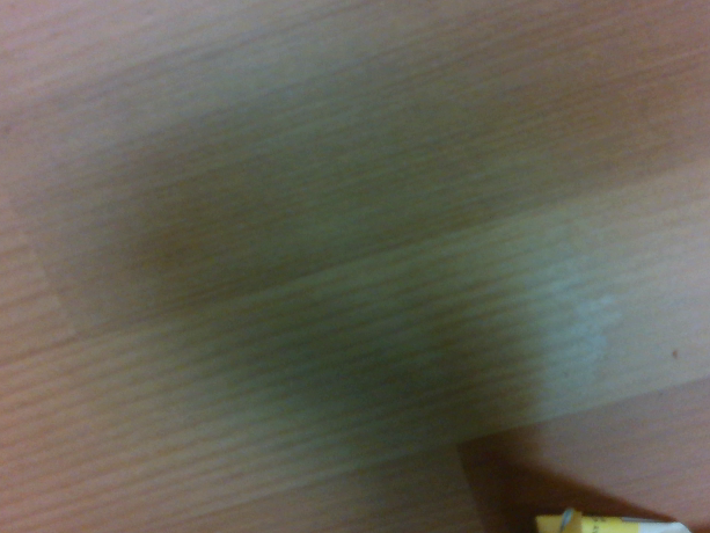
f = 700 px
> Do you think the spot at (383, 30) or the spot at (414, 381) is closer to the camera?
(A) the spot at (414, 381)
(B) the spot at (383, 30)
(B)
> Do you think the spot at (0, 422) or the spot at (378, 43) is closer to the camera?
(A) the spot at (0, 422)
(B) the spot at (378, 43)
(B)
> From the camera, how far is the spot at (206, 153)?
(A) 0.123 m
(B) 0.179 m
(A)
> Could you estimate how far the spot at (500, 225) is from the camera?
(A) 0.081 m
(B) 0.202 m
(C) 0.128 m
(C)
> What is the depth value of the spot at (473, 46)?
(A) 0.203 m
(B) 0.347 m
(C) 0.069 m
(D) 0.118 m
(D)
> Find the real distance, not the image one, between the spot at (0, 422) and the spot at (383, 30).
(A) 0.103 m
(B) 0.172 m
(A)
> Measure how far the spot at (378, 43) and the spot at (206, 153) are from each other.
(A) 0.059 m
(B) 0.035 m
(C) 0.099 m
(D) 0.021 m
(B)
